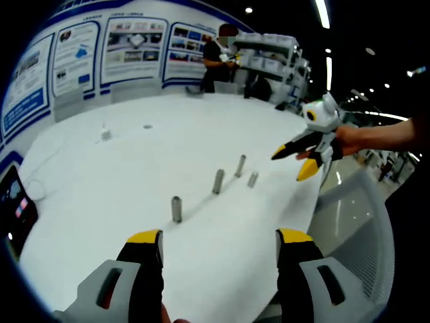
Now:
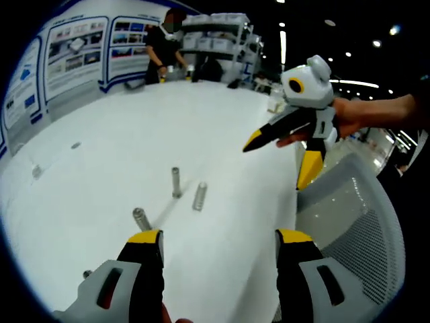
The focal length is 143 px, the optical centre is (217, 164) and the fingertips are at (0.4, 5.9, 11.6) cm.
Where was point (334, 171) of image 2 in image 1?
[345, 183]
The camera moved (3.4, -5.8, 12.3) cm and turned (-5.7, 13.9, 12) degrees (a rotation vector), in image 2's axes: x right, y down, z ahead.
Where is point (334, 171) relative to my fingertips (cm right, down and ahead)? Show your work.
Match in image 1: (345, 183)
Lens distortion: too large to triangulate
Depth by eye ≈ 21.5 cm
Right of the camera ≈ 23.5 cm
Down from the camera ≈ 1.3 cm
Offset = (right, down, depth) - fingertips = (23.5, 1.3, 21.5) - (0.4, 5.9, 11.6) = (23.1, -4.6, 9.9) cm
Between the fingers? no
